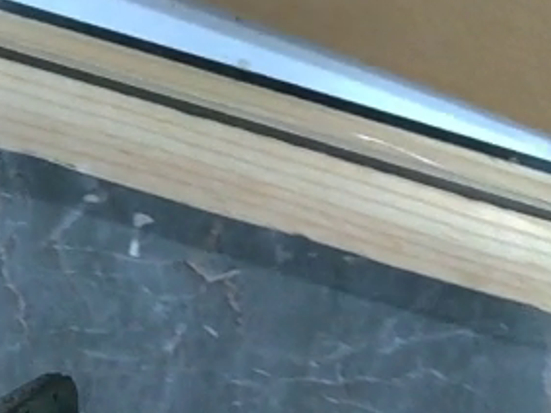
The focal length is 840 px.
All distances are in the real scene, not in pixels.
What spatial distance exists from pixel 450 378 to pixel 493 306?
17 mm

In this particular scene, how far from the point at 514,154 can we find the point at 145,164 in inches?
2.48

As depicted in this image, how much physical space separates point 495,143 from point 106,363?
3.52 inches

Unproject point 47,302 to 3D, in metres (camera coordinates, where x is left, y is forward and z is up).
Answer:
(0.046, 0.171, -0.020)

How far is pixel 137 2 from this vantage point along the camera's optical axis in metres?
0.14

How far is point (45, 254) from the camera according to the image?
168 mm

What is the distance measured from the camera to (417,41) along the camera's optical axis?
13.5 cm

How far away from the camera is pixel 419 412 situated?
0.16 meters

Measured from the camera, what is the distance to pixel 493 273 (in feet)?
0.48

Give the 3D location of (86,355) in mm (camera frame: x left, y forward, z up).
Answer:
(38, 173, -31)

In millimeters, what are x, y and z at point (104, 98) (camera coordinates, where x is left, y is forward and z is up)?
(29, 147, 18)

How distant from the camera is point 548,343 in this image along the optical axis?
0.15m

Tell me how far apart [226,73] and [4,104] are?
4.0 centimetres

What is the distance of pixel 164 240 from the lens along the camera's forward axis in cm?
16.3

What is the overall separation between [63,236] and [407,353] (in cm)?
7.1

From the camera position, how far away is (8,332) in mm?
174

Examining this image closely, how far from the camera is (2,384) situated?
0.584 ft
